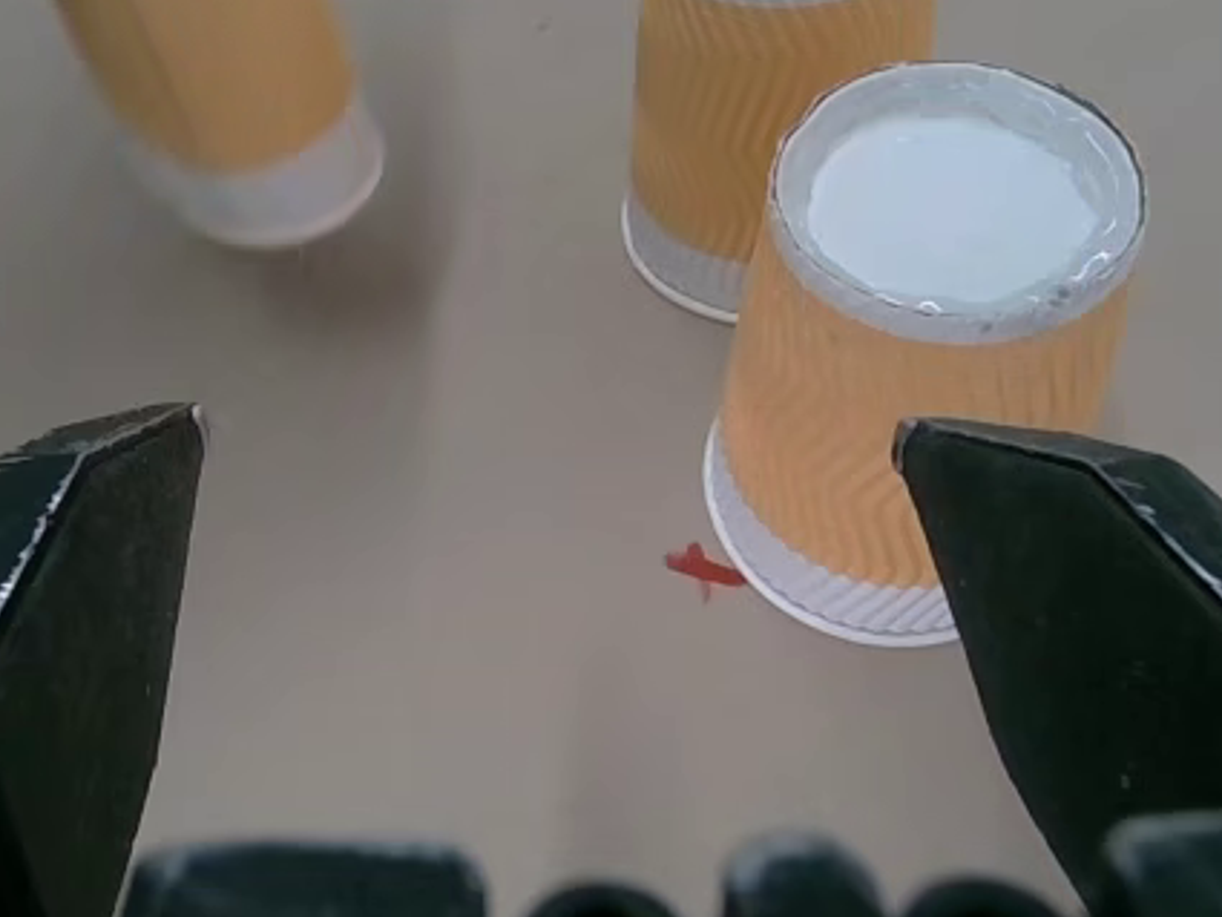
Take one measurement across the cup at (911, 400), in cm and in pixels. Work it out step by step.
Physical span ≈ 10.8 cm
Opposite edges: (855, 640), (991, 66)
Span in the image = √((991 - 855)² + (640 - 66)²) = 590 px
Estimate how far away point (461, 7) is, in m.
0.354
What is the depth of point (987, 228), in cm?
16.6
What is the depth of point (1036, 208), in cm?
16.7
